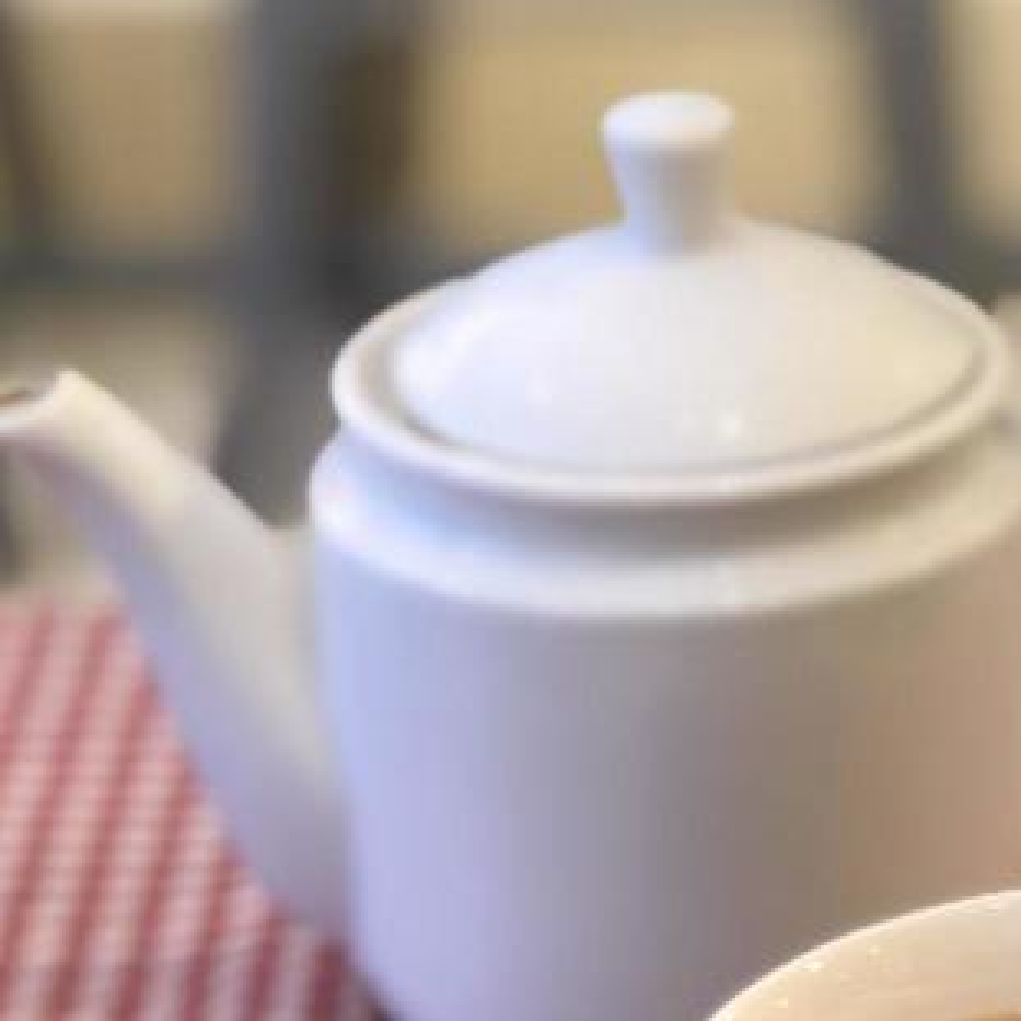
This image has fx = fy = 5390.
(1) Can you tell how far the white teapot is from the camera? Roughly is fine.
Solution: 0.69 metres.
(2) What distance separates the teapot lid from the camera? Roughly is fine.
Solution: 0.71 metres.
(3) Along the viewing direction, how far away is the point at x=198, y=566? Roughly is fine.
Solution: 0.74 metres.
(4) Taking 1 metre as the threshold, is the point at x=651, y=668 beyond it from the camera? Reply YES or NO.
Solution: NO.
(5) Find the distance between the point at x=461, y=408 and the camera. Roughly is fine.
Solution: 0.71 metres.
